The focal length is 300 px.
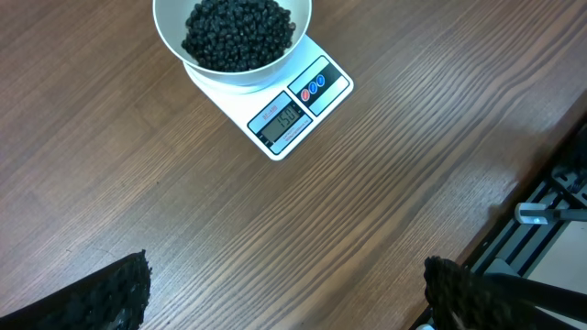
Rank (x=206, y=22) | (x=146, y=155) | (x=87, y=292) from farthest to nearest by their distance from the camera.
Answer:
(x=146, y=155)
(x=206, y=22)
(x=87, y=292)

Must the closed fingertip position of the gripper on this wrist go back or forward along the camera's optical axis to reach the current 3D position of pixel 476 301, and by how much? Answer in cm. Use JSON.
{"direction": "back", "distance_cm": 2.1}

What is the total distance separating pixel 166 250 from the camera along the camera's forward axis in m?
0.364

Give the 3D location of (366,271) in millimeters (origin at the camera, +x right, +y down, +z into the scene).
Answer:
(90, 134, 374)

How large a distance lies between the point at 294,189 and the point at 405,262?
170 mm

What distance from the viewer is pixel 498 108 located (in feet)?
1.385

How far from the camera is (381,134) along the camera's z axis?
0.405m

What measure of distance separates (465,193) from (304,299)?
0.254 m

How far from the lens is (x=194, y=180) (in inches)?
14.98

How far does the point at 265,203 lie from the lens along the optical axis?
38.1 centimetres

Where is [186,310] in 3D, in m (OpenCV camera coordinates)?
(-0.129, 0.173, 0.354)

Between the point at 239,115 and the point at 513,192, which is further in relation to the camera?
the point at 513,192

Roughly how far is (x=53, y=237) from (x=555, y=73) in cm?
72.1

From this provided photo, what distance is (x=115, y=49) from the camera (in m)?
0.404

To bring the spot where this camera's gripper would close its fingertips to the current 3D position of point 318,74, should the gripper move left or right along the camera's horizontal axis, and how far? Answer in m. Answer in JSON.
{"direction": "right", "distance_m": 0.033}

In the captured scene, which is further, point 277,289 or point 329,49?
point 329,49

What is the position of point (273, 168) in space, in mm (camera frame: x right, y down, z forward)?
(-27, 3, 389)

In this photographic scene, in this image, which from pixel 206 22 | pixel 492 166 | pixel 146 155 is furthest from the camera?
pixel 492 166

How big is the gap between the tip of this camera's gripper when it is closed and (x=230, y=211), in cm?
29.4

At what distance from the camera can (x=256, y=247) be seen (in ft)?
1.218

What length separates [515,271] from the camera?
379mm

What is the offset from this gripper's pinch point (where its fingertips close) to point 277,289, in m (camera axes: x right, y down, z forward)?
(-0.020, 0.118, 0.269)

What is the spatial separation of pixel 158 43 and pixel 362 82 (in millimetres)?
289

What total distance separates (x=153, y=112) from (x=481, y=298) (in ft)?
1.341

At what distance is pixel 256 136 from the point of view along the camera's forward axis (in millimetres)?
373

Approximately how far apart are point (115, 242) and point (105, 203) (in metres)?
0.049

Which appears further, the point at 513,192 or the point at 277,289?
the point at 513,192
